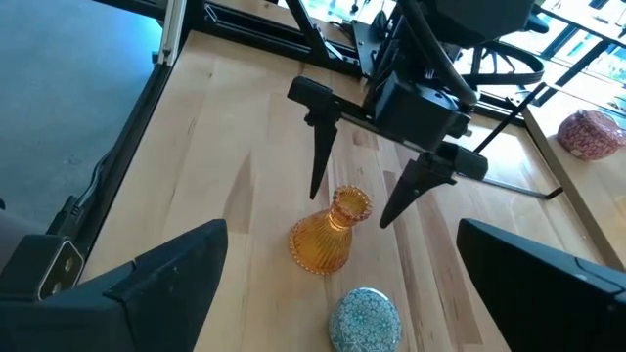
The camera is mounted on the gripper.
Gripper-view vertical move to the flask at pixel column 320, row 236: Down.
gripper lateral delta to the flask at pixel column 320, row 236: 9 mm left.
